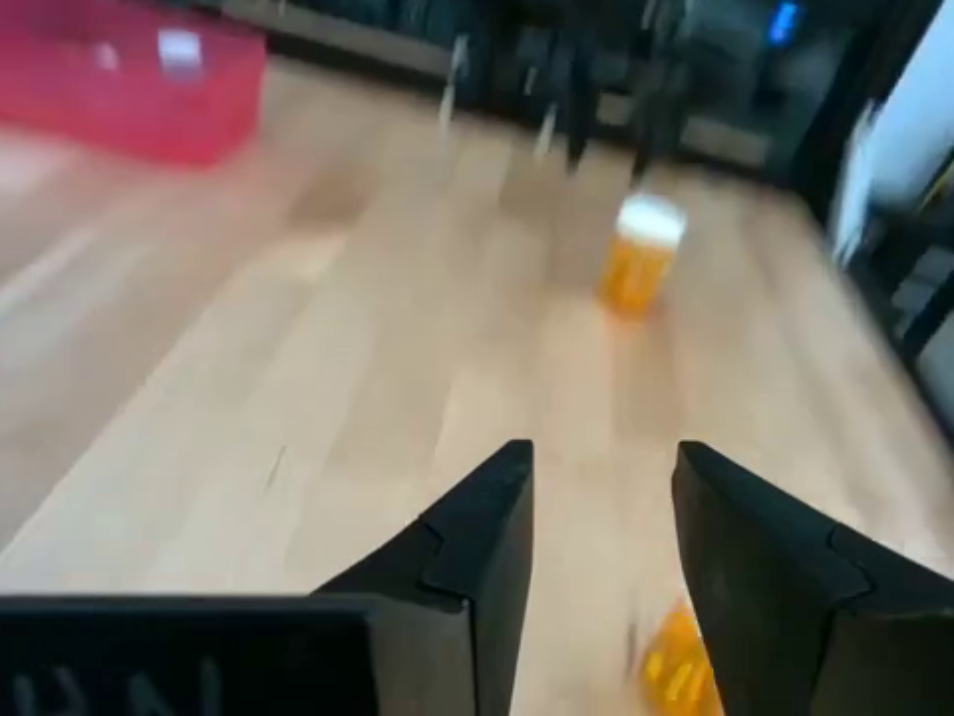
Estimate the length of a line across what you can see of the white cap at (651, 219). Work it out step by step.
Physical size ≈ 4.5 cm
Edges: (621, 212), (684, 228)
Apparent size = √((684 − 621)² + (228 − 212)²) = 65 px
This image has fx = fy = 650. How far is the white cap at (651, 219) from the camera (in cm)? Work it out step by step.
Depth = focal length × physical size ÷ apparent size = 650 × 4.5 ÷ 65 = 45.0 cm
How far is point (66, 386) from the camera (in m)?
0.290
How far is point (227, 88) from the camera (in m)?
0.463
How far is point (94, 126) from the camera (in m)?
0.440
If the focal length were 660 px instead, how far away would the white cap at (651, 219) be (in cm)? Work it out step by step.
Depth = focal length × physical size ÷ apparent size = 660 × 4.5 ÷ 65 = 45.7 cm
